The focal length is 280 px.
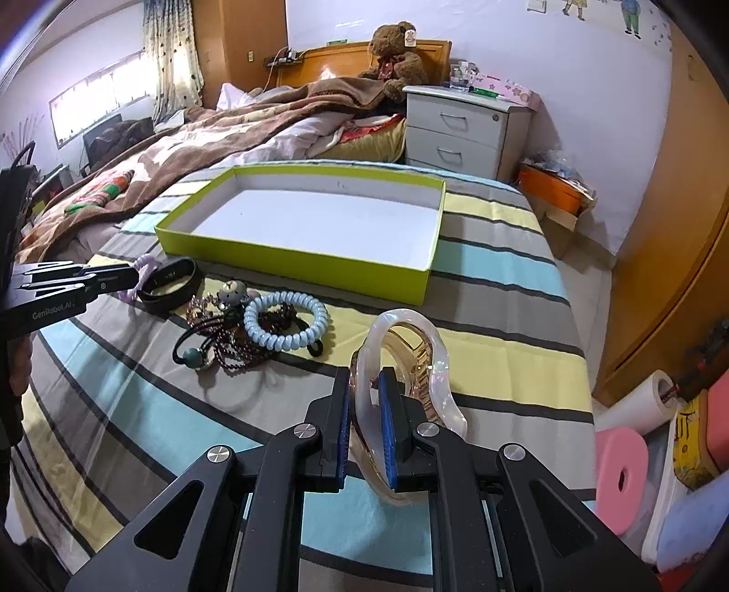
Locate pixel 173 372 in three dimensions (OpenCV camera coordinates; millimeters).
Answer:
(-133, 47, 161)

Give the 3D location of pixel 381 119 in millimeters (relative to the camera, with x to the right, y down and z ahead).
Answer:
(76, -749, 944)

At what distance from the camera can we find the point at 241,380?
15.9cm

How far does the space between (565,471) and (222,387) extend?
215 mm

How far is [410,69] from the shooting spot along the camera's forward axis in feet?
2.763

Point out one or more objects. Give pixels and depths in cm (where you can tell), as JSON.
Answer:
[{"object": "teddy bear", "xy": [397, 55]}, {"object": "empty lime-green box", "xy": [292, 260], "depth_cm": 20.0}, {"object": "pink stool", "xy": [622, 474]}, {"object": "light blue spiral tie", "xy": [287, 326]}, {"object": "paper roll", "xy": [638, 405]}, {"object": "white nightstand", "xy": [465, 132], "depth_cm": 78.9}]

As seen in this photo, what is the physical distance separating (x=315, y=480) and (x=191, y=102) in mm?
3032

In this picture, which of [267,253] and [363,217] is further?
[363,217]

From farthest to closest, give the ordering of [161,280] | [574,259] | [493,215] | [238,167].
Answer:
1. [574,259]
2. [238,167]
3. [493,215]
4. [161,280]

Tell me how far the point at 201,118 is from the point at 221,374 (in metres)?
2.091

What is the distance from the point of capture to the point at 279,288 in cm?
21.1

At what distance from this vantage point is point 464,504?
4.6 centimetres

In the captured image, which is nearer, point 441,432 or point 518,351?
point 441,432

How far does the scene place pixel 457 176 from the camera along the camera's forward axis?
352 millimetres

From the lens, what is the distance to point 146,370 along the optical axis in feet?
0.525

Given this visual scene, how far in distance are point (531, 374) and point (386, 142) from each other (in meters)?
1.026

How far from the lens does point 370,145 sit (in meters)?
0.904

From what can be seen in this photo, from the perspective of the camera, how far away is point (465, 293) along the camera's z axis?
202 millimetres
